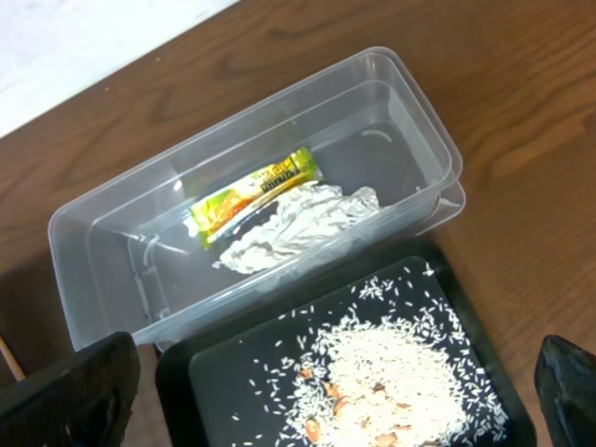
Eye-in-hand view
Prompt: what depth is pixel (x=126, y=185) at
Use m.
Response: 0.353 m.

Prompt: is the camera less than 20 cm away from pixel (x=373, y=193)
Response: No.

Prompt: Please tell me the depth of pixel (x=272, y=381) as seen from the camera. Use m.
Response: Roughly 0.367 m from the viewpoint.

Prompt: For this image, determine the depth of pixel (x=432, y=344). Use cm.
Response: Depth: 33.8 cm.

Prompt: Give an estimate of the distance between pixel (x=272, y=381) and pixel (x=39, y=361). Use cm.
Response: Just about 25.2 cm.

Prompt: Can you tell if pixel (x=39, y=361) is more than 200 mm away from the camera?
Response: Yes.

